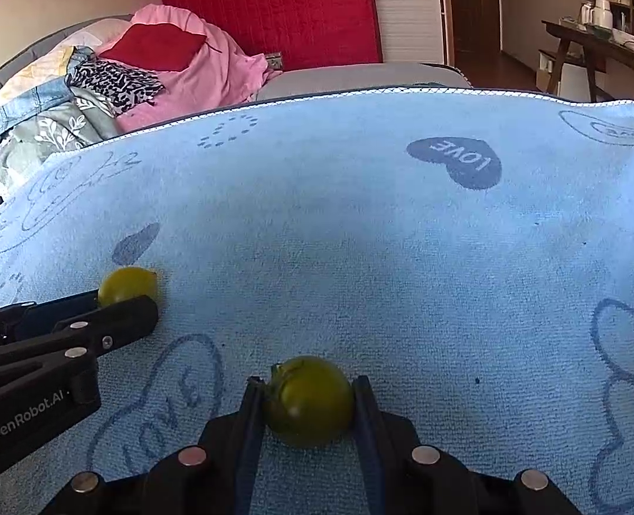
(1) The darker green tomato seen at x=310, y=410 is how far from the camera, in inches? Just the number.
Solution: 4.0
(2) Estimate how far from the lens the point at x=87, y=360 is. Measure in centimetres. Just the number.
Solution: 8.5
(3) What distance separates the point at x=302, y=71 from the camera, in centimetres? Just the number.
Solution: 201.3
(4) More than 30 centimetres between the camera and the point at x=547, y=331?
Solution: no
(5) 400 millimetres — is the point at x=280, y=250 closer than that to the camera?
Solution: yes
